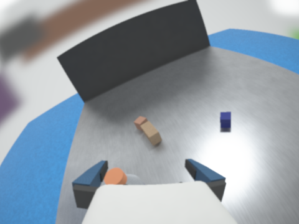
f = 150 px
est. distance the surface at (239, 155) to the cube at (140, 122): 29.0 cm
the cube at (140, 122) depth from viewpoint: 44.7 cm
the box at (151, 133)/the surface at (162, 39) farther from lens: the surface at (162, 39)
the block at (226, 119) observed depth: 33.2 cm
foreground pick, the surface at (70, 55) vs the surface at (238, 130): the surface at (238, 130)
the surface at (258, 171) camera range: 22.4 cm
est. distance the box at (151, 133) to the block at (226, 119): 19.2 cm
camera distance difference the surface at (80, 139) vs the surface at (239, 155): 27.5 cm
